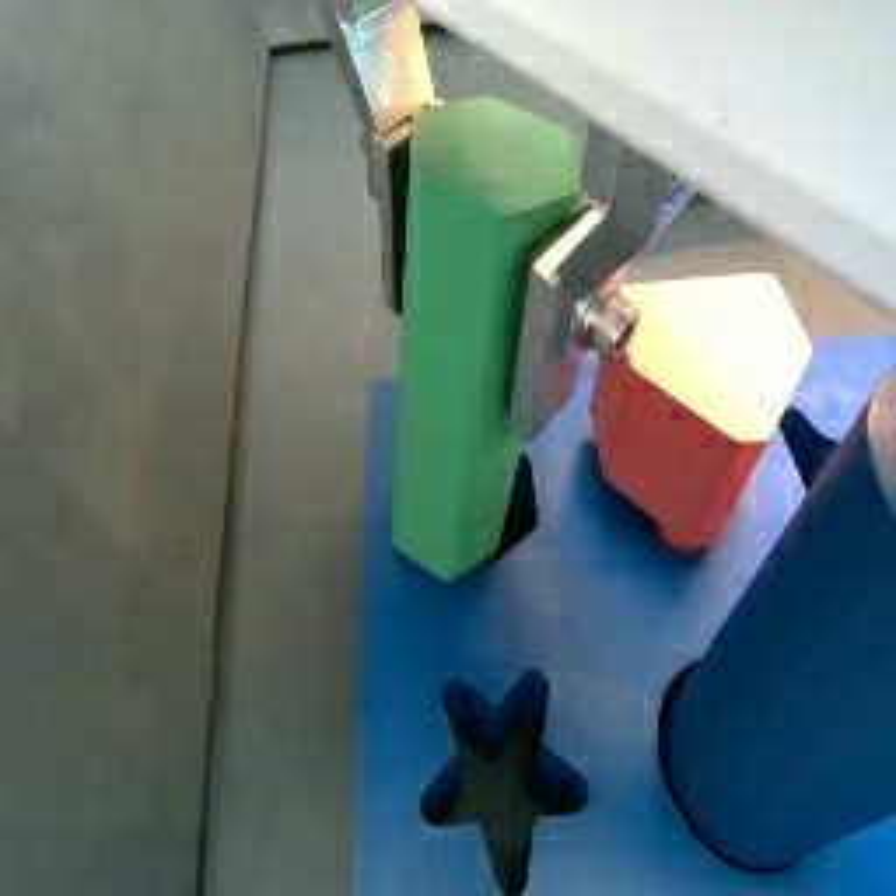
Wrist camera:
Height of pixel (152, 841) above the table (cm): 2
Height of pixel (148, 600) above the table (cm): 3
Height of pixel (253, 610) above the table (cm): 0
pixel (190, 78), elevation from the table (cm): 5
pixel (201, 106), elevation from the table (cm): 4
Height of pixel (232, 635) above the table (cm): 0
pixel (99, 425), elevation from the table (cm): 5
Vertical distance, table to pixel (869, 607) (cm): 14
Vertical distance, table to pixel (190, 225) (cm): 4
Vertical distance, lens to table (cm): 22
